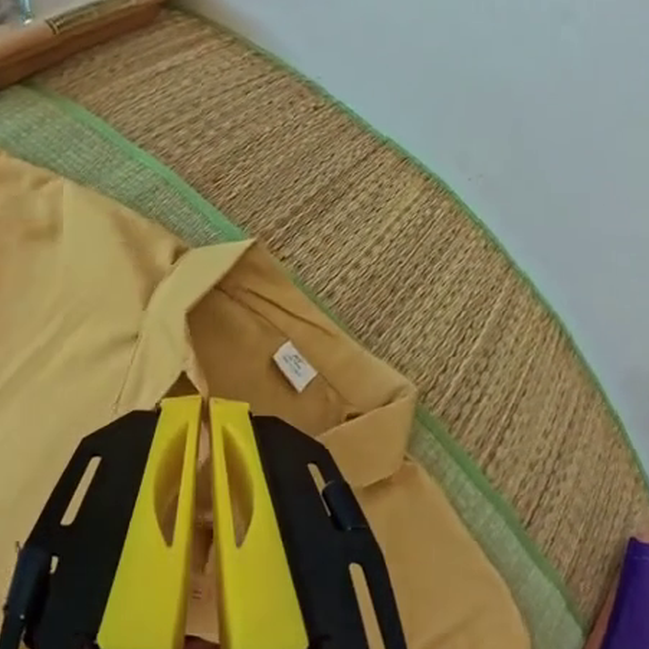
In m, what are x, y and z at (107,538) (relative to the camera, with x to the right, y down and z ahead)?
(-0.040, 0.040, 0.060)

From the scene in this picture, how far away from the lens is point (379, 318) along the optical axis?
35.1 cm

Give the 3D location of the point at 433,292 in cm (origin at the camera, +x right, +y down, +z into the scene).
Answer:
(10.4, -3.2, 38.9)

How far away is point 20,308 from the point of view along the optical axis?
0.731ft

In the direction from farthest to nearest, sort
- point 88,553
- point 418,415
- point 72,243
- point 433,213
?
1. point 433,213
2. point 418,415
3. point 72,243
4. point 88,553

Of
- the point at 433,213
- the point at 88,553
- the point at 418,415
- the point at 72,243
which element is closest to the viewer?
the point at 88,553

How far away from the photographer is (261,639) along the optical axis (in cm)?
5.1

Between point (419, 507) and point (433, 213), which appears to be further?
point (433, 213)

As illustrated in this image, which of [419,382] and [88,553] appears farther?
[419,382]

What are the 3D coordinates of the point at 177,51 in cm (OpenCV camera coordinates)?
(-14.1, -32.3, 39.8)

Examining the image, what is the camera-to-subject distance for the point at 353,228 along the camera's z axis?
0.378 metres

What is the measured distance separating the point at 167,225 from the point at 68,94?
0.652ft

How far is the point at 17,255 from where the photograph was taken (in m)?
0.234

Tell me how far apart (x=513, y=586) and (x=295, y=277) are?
342 mm

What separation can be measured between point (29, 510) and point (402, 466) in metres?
0.265

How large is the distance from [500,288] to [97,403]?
40.7 centimetres

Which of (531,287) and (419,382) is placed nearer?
(419,382)

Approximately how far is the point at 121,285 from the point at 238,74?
303 mm

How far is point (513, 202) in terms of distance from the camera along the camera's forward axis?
0.432 metres

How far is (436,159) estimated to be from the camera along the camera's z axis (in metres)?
0.450

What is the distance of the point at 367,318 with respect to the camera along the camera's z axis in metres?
0.346

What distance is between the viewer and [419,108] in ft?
1.384
